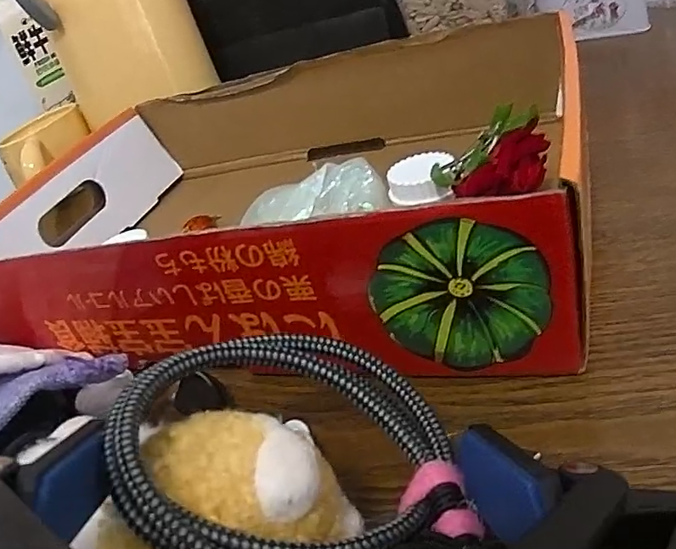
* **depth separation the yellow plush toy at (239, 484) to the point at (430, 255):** 0.06 m
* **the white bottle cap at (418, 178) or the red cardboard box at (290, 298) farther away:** the white bottle cap
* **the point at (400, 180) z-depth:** 0.33 m
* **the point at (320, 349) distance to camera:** 0.16 m
